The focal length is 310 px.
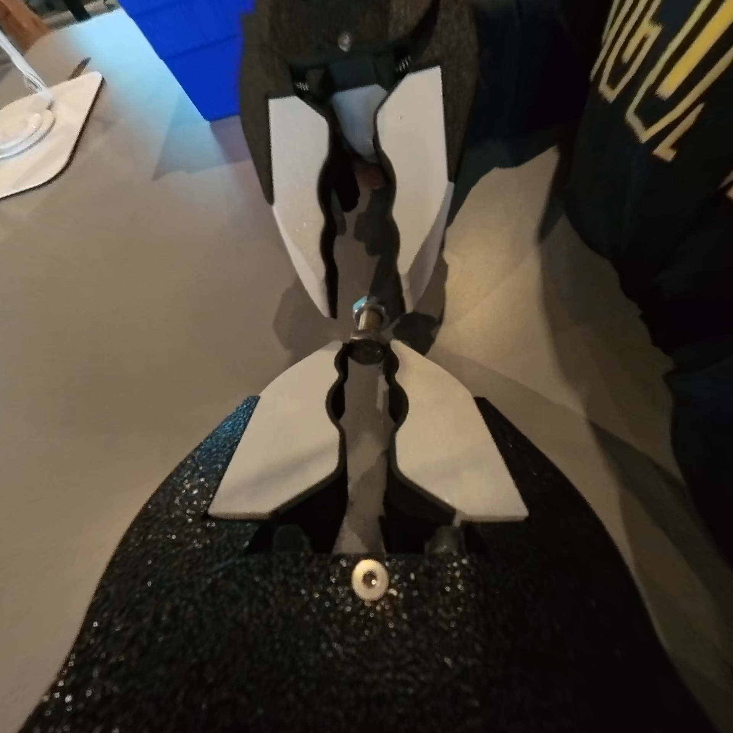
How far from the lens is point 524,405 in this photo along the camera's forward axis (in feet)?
0.473

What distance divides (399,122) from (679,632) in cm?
21.0

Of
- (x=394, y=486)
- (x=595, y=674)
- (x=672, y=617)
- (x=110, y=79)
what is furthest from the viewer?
(x=110, y=79)

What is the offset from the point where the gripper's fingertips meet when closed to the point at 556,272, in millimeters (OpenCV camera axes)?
(104, -42, 24)

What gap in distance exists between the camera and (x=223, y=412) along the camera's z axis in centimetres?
17.4

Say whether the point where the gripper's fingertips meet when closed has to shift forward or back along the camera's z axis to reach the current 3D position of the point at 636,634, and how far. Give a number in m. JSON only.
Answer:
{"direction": "back", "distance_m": 0.096}

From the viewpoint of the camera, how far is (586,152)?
147 millimetres

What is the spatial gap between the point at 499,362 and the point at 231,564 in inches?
5.55

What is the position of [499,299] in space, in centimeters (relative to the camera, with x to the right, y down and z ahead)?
(7.3, -3.7, 16.9)

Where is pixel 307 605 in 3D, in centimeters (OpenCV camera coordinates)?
(-0.9, 3.6, 4.7)

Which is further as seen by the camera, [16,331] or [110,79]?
[110,79]

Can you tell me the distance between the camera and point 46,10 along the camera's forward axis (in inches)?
117.62

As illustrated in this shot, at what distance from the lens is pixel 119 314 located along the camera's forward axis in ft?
0.727

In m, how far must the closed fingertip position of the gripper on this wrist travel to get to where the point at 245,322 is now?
0.096

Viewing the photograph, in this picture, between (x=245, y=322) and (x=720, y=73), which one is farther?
(x=245, y=322)

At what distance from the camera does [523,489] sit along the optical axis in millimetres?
68

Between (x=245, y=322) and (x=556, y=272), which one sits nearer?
(x=556, y=272)

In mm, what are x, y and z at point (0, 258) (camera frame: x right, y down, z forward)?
(-335, -99, 281)

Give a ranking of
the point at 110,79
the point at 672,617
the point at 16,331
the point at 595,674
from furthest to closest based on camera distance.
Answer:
1. the point at 110,79
2. the point at 16,331
3. the point at 672,617
4. the point at 595,674

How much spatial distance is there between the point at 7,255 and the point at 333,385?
381 millimetres

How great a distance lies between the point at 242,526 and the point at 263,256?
0.196 m

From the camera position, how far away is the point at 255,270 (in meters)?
0.213

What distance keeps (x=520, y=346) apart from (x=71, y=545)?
253 mm

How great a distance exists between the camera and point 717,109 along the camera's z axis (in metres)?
0.082

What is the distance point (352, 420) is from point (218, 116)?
33.5cm

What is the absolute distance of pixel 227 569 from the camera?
5.1 centimetres

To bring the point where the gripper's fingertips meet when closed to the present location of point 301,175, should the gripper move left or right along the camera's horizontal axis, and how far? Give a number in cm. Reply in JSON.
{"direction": "left", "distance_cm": 2.8}
